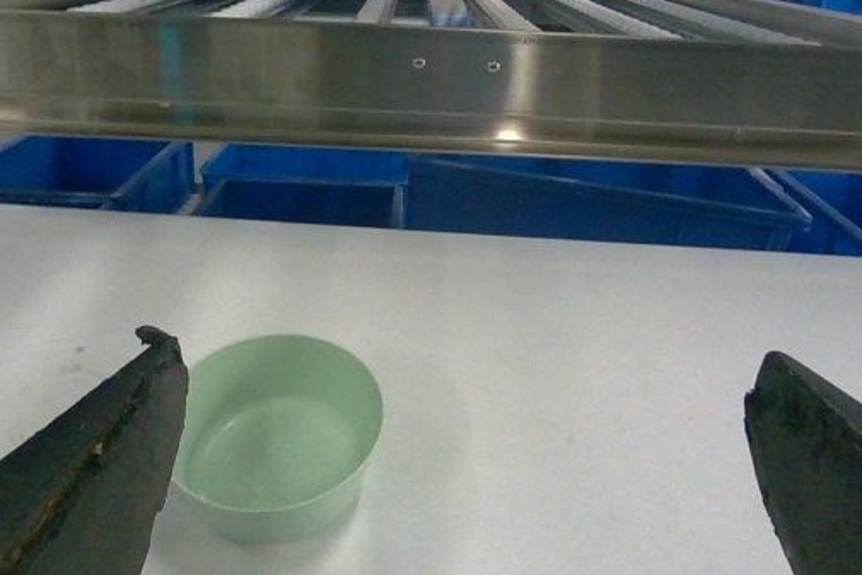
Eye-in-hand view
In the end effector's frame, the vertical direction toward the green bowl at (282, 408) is down.
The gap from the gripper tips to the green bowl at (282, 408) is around 34.3 cm.
